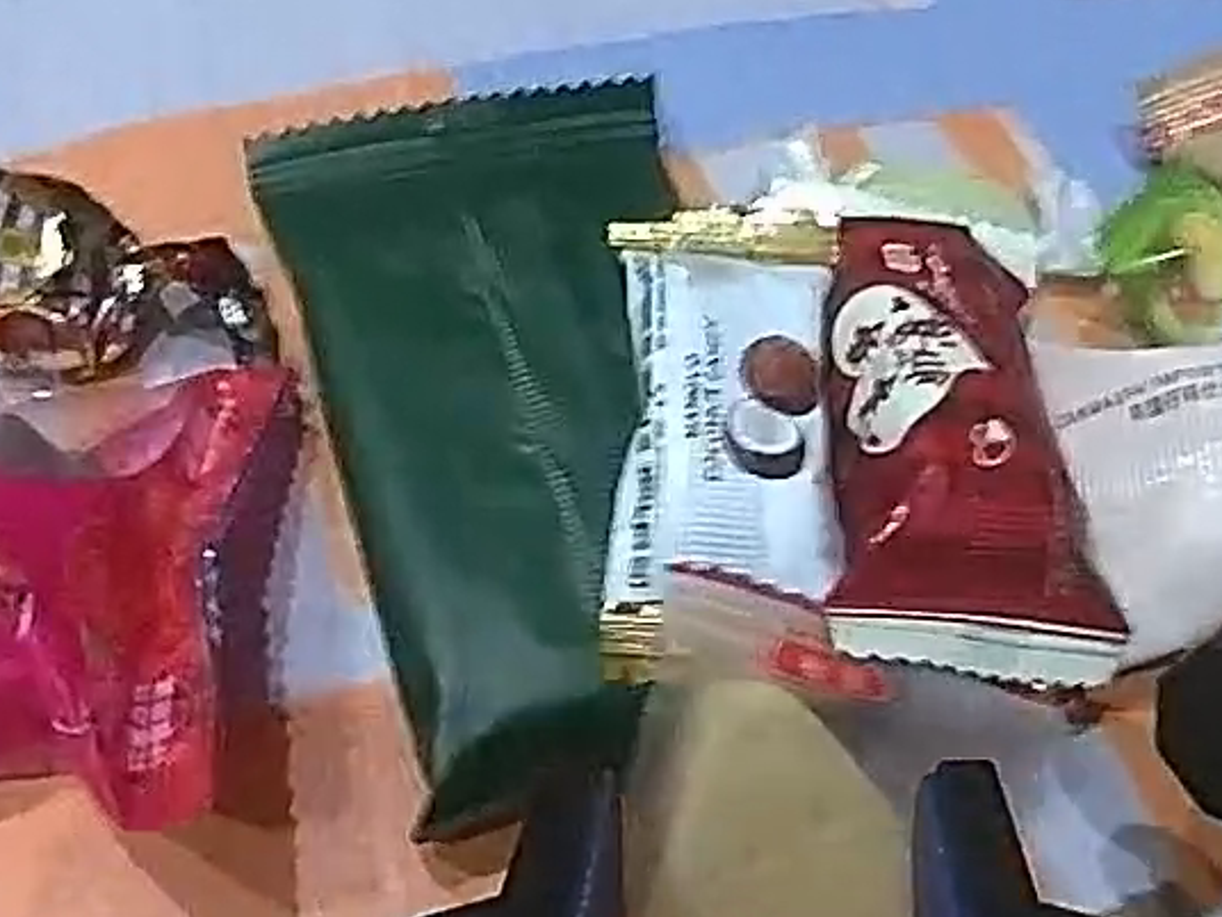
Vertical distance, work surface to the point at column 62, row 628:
27 mm
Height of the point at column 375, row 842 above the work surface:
0 mm
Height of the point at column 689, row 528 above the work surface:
18 mm
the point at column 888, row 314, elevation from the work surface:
18 mm
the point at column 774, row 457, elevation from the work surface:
19 mm
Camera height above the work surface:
138 mm
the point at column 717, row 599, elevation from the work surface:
19 mm
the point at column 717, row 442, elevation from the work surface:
19 mm
